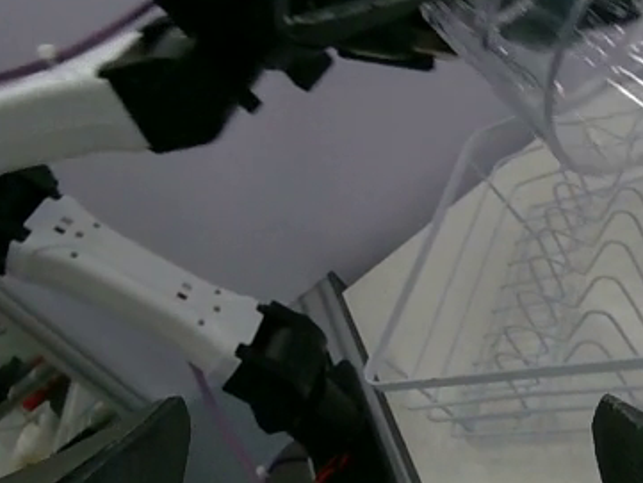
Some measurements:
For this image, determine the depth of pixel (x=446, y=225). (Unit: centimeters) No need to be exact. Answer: 83cm, roughly.
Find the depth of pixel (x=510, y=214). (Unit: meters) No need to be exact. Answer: 0.76m.
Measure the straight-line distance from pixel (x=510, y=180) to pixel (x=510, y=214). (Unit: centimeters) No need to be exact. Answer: It's about 7cm.
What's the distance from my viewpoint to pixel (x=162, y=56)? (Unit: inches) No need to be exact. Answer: About 15in from the camera.
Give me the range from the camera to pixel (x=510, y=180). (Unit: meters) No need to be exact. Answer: I'd say 0.81m.
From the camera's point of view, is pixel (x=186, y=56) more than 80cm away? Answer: No.
